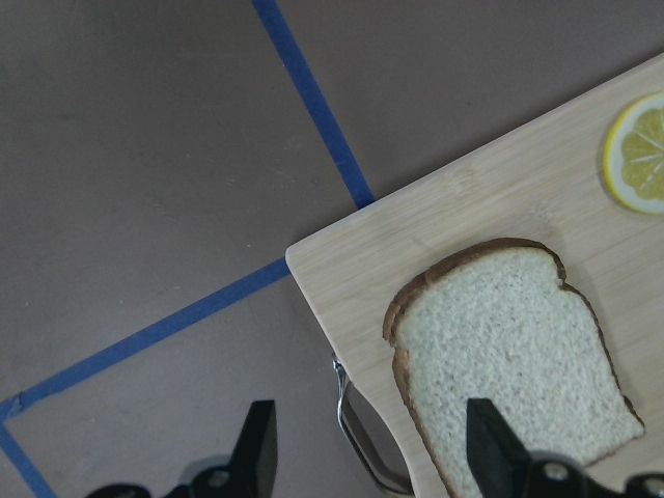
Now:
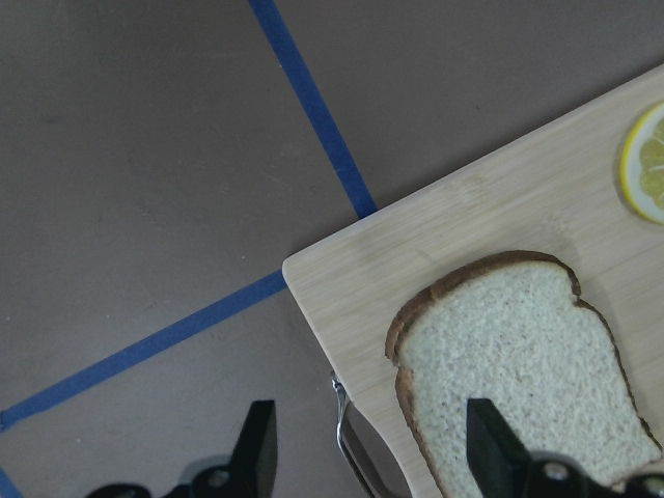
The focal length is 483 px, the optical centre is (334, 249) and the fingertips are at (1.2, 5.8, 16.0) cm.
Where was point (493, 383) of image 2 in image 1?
[484, 362]
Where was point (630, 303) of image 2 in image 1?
[614, 287]
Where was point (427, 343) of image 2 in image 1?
[422, 325]
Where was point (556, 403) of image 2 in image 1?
[544, 381]
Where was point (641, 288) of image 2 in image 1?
[624, 273]
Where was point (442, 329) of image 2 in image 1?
[436, 311]
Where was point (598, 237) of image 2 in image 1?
[582, 225]
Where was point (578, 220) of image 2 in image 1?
[564, 209]
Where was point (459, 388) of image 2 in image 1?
[452, 368]
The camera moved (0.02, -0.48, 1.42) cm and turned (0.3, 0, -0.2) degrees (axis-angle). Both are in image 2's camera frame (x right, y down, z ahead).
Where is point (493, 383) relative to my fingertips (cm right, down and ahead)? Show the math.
Same point in image 1: (484, 362)
Lens distortion: small
With the camera's turn undone = (484, 362) rotated by (-0.3, 0, 0.2) degrees = (484, 365)
Shift in y = 365 - 383 = -18 px
Pixels from centre = 365 - 249 = 116 px
Depth = (focal length * move down - pixels from centre * move ahead) / shift = (483 * (-0.48) - 116 * 1.42) / (-18) = (-231.84 - 164.72) / (-18) = -396.56 / (-18) = 22.0 cm
Right of the camera = (x - centre x) * depth / focal length = (493 - 334) * 22.0 / 483 = 7.2 cm
Down from the camera = (y - centre y) * depth / focal length = (383 - 249) * 22.0 / 483 = 6.1 cm
Offset = (right, down, depth) - fingertips = (7.2, 6.1, 22.0) - (1.2, 5.8, 16.0) = (6.0, 0.3, 6.0) cm
Between the fingers? no
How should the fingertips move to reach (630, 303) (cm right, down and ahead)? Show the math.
Same point in image 1: (614, 287)
Lens distortion: small
With the camera's turn undone = (614, 287) rotated by (-0.3, 0, 0.2) degrees = (614, 291)
Shift in x = 614 - 630 = -16 px
Pixels from centre = 614 - 334 = 280 px
Depth = (focal length * move right - pixels from centre * move ahead) / shift = (483 * 0.02 - 280 * 1.42) / (-16) = (9.66 - 397.6) / (-16) = -387.94 / (-16) = 24.2 cm
Right of the camera = (x - centre x) * depth / focal length = (630 - 334) * 24.2 / 483 = 14.8 cm
Down from the camera = (y - centre y) * depth / focal length = (303 - 249) * 24.2 / 483 = 2.7 cm
Offset = (right, down, depth) - fingertips = (14.8, 2.7, 24.2) - (1.2, 5.8, 16.0) = (13.6, -3.1, 8.2) cm
Between the fingers? no
